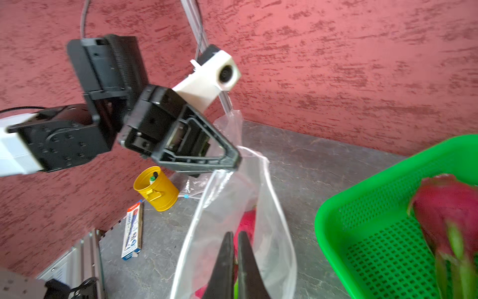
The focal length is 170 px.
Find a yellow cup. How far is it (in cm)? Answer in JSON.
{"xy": [160, 193], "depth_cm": 53.1}
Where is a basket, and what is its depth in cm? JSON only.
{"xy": [371, 240], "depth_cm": 32.6}
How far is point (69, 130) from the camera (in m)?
0.188
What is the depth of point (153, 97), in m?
0.159
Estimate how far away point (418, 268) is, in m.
0.278
